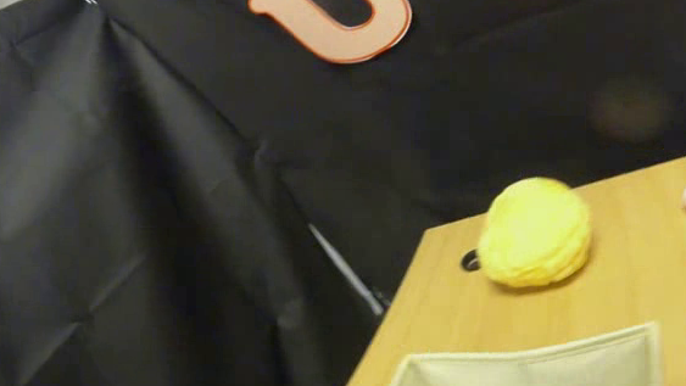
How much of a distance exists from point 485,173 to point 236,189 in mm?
571

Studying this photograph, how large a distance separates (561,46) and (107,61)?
3.494 ft

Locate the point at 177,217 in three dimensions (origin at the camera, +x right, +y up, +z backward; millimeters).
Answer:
(-373, -55, -851)

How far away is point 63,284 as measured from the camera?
626 mm

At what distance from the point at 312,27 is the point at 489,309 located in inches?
27.88

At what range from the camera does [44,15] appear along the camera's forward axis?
0.880 meters

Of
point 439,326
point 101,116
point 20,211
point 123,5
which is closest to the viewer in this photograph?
point 439,326

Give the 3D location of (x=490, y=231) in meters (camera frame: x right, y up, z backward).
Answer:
(0.200, -0.051, -0.515)

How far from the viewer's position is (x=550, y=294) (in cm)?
46.0

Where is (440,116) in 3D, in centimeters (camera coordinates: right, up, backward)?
(20.3, 18.6, -79.9)

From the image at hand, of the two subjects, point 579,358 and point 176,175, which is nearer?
point 579,358

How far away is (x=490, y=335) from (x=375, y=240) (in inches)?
24.69

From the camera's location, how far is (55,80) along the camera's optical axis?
81.6cm

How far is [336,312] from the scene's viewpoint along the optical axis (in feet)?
3.202

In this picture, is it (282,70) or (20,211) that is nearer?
(20,211)

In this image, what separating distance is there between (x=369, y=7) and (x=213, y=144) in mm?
532

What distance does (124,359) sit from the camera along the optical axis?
62.5 centimetres

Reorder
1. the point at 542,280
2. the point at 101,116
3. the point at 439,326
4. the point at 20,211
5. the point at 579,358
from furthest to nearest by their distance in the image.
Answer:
the point at 101,116
the point at 20,211
the point at 439,326
the point at 542,280
the point at 579,358

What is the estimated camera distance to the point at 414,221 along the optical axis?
984mm

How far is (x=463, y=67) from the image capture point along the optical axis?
71.2 centimetres

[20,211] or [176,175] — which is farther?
[176,175]

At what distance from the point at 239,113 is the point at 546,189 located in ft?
2.624

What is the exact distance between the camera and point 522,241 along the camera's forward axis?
458 millimetres
